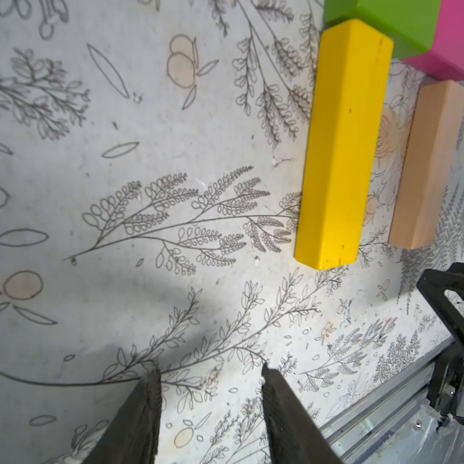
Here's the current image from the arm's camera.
Robot, how far are your fingertips from the tan wood block at pixel (x=426, y=164)?
Options: 12 cm | 24 cm | 17 cm
Answer: 17 cm
